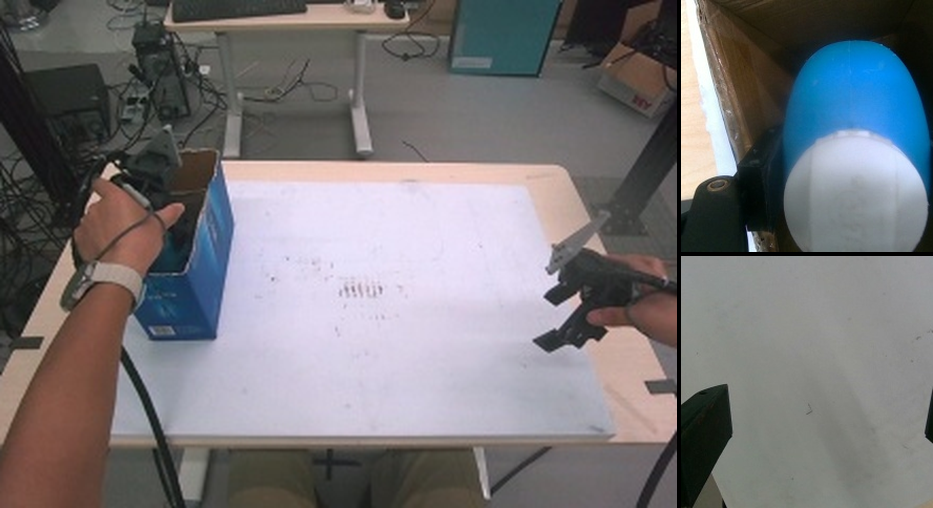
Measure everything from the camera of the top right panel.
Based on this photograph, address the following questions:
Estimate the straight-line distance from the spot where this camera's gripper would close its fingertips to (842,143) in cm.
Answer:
4.9

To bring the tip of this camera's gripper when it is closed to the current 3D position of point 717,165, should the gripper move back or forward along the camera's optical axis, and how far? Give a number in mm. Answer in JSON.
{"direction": "forward", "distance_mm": 172}

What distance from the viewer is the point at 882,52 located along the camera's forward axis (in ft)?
0.278

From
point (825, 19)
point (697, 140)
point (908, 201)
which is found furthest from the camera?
point (697, 140)

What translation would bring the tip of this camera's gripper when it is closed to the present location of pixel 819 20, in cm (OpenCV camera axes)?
(-1.2, -7.0, 2.1)

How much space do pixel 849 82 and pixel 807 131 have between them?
0.072 feet

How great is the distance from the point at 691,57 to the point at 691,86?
36mm

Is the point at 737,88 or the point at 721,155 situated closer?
the point at 737,88

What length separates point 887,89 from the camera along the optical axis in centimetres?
7.6

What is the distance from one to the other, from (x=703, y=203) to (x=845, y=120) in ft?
0.152

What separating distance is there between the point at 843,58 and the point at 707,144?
26.1cm

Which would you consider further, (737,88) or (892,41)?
(892,41)

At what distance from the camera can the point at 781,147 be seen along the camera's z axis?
0.086 meters

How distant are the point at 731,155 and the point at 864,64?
233mm

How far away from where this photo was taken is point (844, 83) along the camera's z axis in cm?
7.7

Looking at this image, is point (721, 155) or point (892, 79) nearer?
point (892, 79)

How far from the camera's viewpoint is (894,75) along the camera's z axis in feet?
0.260

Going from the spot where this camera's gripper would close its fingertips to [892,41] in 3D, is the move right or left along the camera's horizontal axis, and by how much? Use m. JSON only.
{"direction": "right", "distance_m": 0.058}

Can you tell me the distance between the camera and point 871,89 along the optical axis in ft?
0.246

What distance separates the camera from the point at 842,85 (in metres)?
0.077

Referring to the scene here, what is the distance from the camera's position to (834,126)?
72mm

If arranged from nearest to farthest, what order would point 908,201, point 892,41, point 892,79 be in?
point 908,201, point 892,79, point 892,41

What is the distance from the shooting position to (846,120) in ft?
0.236

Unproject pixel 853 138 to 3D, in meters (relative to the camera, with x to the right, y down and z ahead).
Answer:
(0.014, 0.003, 0.065)

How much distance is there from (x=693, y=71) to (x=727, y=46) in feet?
0.749

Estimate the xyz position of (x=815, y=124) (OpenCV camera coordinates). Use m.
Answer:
(0.003, -0.001, 0.076)

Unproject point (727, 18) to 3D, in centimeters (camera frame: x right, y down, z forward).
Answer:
(-3.2, -4.4, 9.5)
